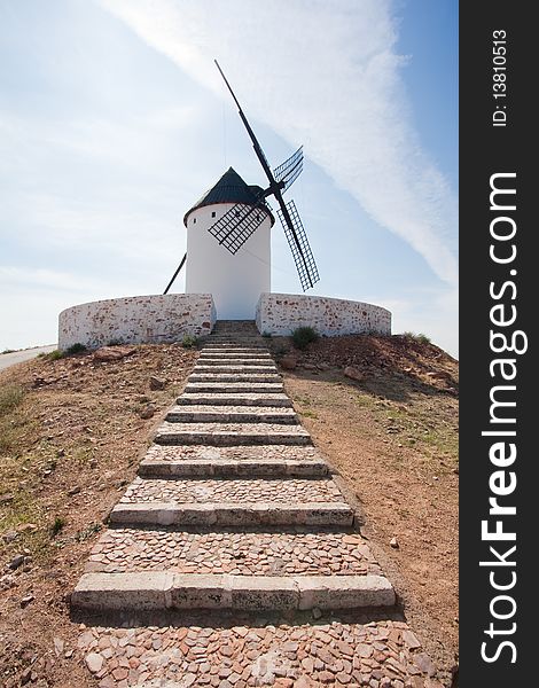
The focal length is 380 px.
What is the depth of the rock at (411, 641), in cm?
253.3
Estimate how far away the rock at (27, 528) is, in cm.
366.8
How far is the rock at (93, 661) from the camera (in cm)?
232.6
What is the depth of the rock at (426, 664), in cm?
236.7
